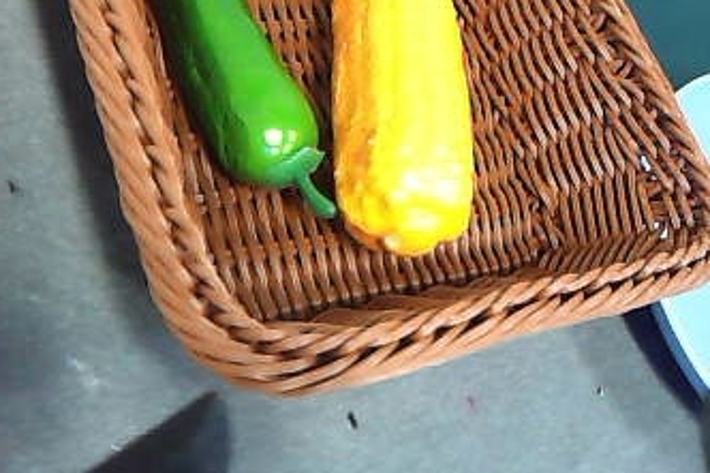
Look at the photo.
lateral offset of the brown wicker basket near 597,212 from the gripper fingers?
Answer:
46 mm to the right
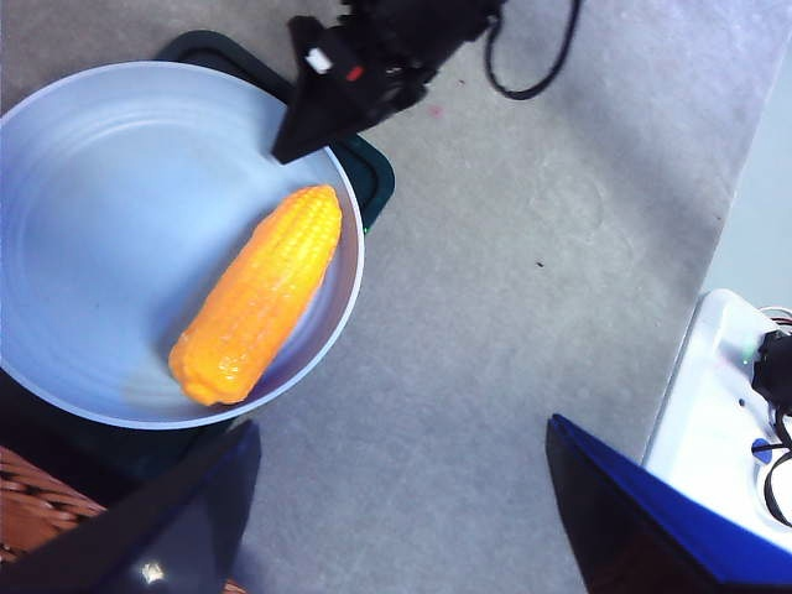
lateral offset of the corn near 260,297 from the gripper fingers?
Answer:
76 mm to the left
